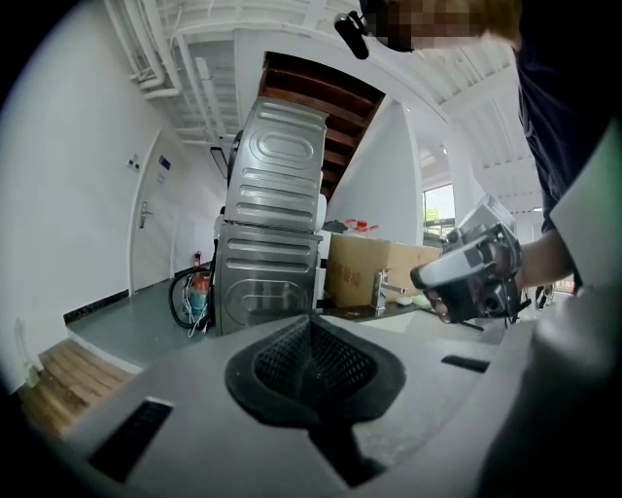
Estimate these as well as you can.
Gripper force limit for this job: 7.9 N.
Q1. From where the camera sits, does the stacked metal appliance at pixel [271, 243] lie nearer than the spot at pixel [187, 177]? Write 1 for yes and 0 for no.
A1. 1

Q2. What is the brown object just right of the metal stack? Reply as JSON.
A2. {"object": "cardboard box"}

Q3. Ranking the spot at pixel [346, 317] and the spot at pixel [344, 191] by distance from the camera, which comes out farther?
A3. The spot at pixel [344, 191] is the farther one.

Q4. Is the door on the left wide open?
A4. No, it's closed.

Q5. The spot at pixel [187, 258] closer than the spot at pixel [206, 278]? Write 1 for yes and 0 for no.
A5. 0

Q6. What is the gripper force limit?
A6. 7.9 N

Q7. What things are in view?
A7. There are two stacked metal appliances, a cardboard box, a faucet, a door, a staircase, ceiling pipes and a person's arm holding a device.

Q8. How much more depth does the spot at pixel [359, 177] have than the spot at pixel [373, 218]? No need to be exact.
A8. Around 28 cm, I think.

